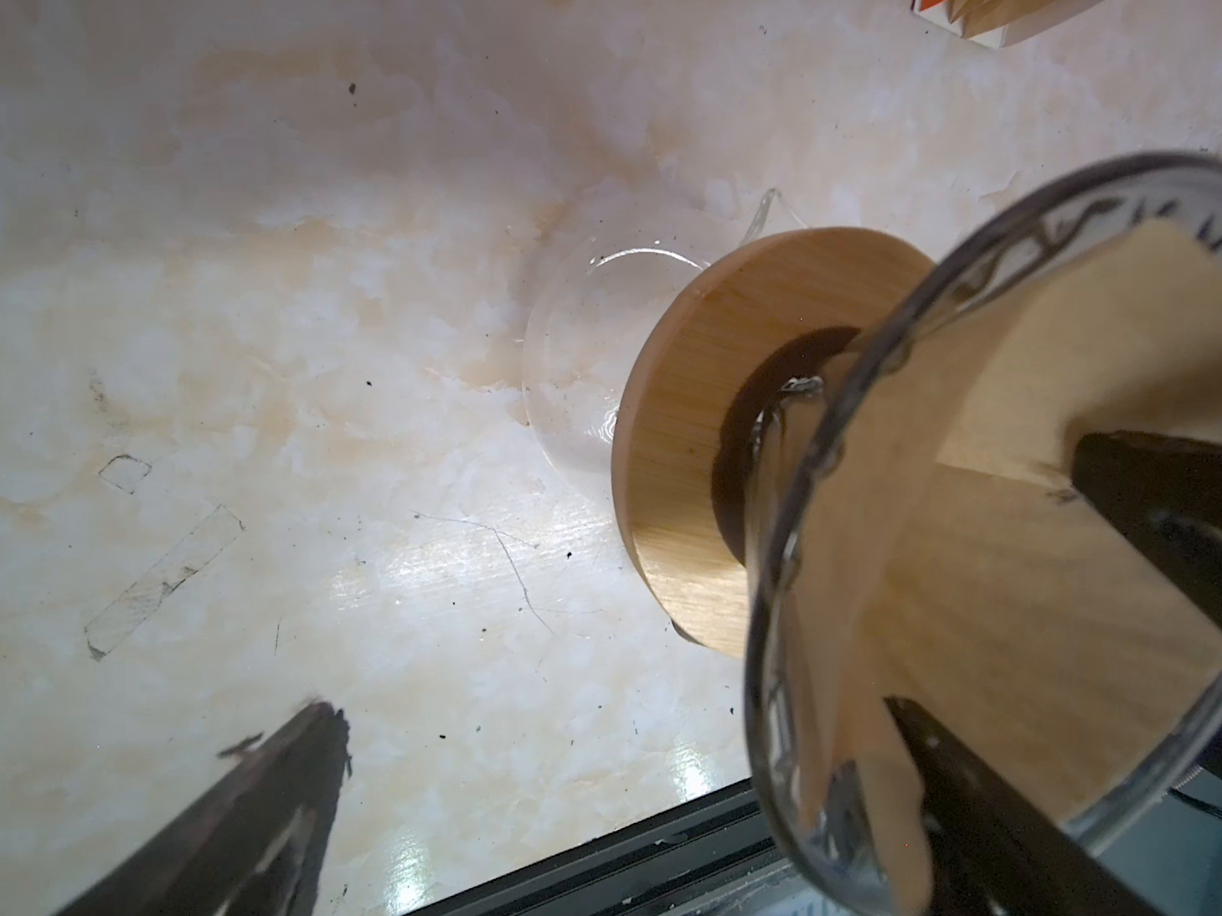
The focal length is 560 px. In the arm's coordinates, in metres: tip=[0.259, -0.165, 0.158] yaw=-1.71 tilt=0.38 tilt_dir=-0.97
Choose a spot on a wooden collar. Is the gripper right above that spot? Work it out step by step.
Wooden collar: at (696, 428)
Going straight down, the gripper lands at: (496, 472)
Offset right in the picture ≈ 0.030 m
Offset up in the picture ≈ 0.043 m
Picture right, in the arm's axes = (cos(yaw), sin(yaw)) = (cos(-1.71), sin(-1.71)) = (-0.139, -0.990)
Picture up, in the arm's axes = (-sin(yaw), cos(yaw)) = (0.990, -0.139)
Move = offset right × picture right + offset up × picture up = 0.030 × (-0.139, -0.990) + 0.043 × (0.990, -0.139) = (0.038, -0.036) m
Target = tip + move = (0.259, -0.165) + (0.038, -0.036) = (0.297, -0.201) m
Length of the move = √(0.038² + (-0.036)²) = 0.052 m
Lined up (within 0.02 m)? 0.052 ≥ 0.02, so no
